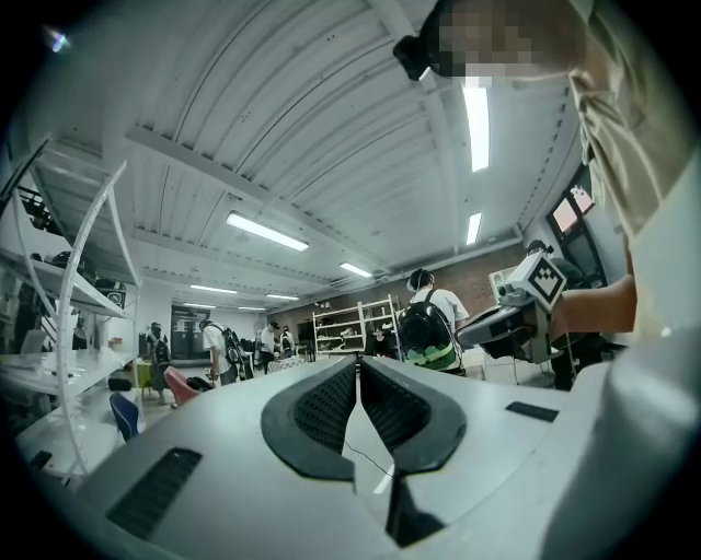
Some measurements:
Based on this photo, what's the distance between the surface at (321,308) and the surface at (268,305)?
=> 210 cm
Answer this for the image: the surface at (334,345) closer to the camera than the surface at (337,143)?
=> no
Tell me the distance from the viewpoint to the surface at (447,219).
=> 281 cm
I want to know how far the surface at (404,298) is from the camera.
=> 480 cm
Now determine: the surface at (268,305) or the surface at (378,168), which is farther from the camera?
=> the surface at (268,305)
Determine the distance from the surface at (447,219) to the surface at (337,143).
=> 252 cm
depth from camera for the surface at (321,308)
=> 546 cm
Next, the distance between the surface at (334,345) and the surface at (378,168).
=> 514 cm
